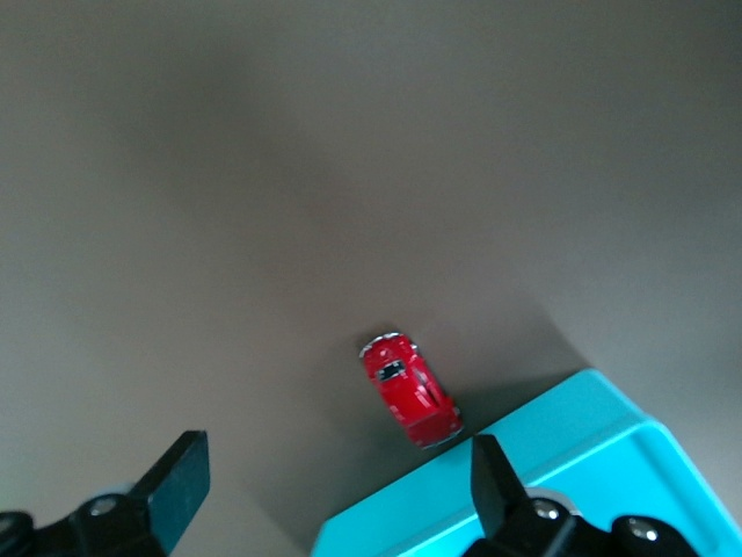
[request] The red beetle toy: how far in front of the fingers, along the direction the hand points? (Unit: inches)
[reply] 8 inches
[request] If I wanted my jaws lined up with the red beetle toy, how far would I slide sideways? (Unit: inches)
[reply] 2 inches to the right
